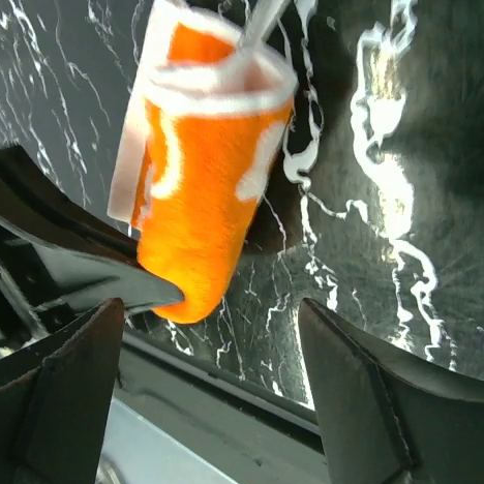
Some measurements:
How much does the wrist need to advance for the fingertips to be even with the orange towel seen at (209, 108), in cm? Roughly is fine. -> about 5 cm
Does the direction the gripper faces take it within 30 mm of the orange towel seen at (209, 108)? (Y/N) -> N
